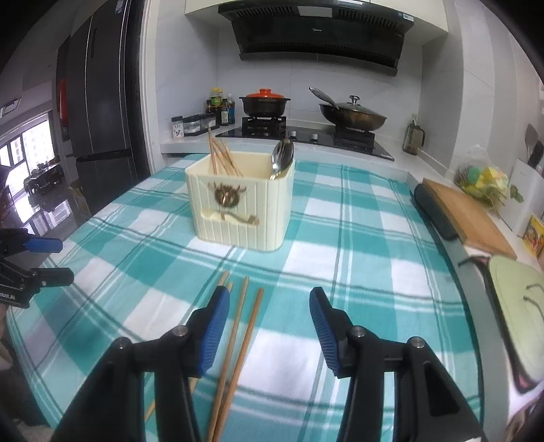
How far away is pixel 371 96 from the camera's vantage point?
86.5cm

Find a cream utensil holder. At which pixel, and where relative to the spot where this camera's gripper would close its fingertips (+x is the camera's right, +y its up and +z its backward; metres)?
[240,201], offset (-0.039, 0.083, -0.154)

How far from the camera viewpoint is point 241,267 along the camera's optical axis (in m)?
0.303

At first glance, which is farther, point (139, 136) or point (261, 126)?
point (261, 126)

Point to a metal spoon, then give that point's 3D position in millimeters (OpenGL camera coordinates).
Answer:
[282,158], at (24, 129, -335)

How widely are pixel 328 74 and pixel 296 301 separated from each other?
118.5 centimetres

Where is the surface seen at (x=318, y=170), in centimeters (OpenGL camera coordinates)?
(15.8, 20.5, -62.7)

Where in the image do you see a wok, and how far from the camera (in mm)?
(352, 116), 676 mm

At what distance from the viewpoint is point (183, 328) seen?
0.251 feet

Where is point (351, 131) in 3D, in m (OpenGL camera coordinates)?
(0.360, 0.450, -0.772)

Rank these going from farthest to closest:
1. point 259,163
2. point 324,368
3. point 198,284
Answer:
point 259,163 > point 198,284 > point 324,368

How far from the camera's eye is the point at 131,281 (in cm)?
26.5

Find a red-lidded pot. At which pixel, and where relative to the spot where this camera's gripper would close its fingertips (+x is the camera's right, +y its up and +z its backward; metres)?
(264,102), offset (-0.018, 0.619, -0.657)

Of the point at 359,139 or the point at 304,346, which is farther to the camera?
the point at 359,139

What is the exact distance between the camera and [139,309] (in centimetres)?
23.0

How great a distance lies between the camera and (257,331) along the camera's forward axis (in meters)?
0.222

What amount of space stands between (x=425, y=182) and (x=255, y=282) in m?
0.539

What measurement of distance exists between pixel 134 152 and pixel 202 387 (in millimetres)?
972

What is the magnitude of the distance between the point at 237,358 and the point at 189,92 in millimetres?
1140

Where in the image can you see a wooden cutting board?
[466, 218]

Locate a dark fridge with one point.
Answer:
(95,102)

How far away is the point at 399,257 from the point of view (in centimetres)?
31.9

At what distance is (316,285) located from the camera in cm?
27.8
